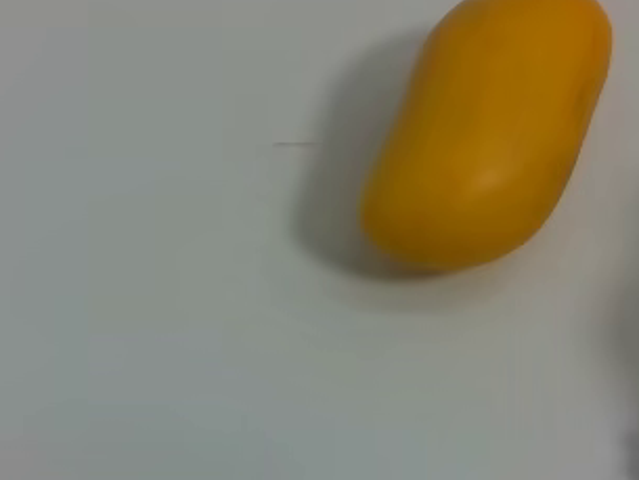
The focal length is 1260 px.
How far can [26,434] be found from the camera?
288 mm

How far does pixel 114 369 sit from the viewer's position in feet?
0.96

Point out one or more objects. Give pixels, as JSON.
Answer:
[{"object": "mango", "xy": [489, 122]}]

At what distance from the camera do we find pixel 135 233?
1.013 ft

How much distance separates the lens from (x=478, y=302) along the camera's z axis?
0.29 meters

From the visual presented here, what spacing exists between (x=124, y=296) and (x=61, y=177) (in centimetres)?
3.9

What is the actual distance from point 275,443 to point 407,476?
30mm

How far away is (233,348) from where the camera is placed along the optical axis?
293mm

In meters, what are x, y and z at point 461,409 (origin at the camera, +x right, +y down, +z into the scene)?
(0.031, 0.038, 0.282)

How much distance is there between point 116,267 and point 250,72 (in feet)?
0.21

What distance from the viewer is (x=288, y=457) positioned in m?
0.28

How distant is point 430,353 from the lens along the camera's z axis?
288mm

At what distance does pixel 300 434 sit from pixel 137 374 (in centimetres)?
4.2

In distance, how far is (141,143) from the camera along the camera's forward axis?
32.0 cm

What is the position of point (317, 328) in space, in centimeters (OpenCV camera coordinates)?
(0.0, 2.0, 29.3)
